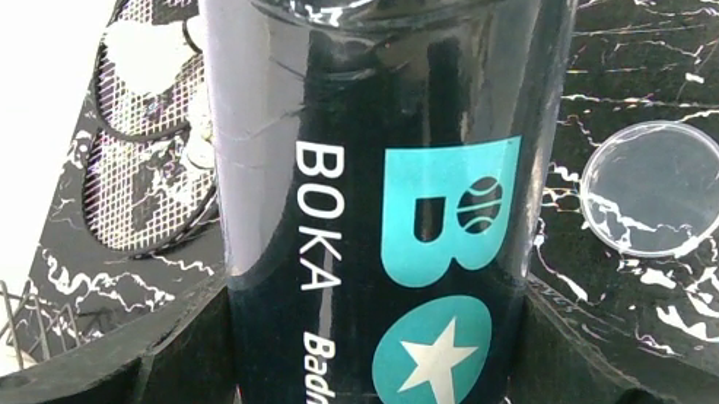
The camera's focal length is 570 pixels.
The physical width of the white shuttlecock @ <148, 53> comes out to 6.0 centimetres.
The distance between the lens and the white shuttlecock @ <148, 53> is 45.4 centimetres.
